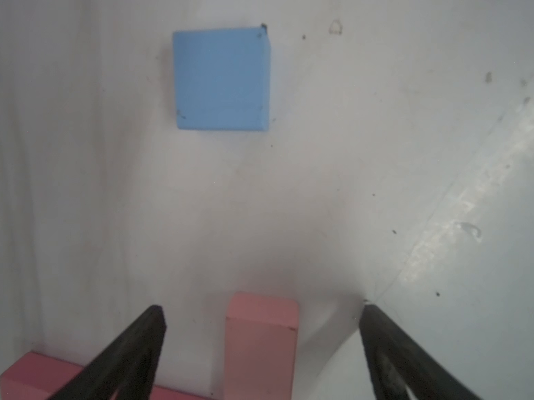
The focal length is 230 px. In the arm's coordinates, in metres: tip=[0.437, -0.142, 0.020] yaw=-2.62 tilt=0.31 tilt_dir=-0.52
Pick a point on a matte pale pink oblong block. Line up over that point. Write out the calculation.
Matte pale pink oblong block: pixel (259, 344)
Where the gripper would land: (263, 319)
Error right in the picture ~ -0.001 m
Error up in the picture ~ -0.008 m
Picture right, in the arm's axes = (cos(yaw), sin(yaw)) = (cos(-2.62), sin(-2.62)) = (-0.867, -0.498)
Picture up, in the arm's axes = (-sin(yaw), cos(yaw)) = (0.498, -0.867)
Move = error right * picture right + error up * picture up = -0.001 * (-0.867, -0.498) + (-0.008) * (0.498, -0.867) = (-0.003, 0.007) m
Goal = tip + move = (0.437, -0.142) + (-0.003, 0.007) = (0.434, -0.135) m
Length of the move = sqrt((-0.003)**2 + 0.007**2) = 0.008 m
Lined up before the move (within 0.02 m)? 0.008 < 0.02, so yes
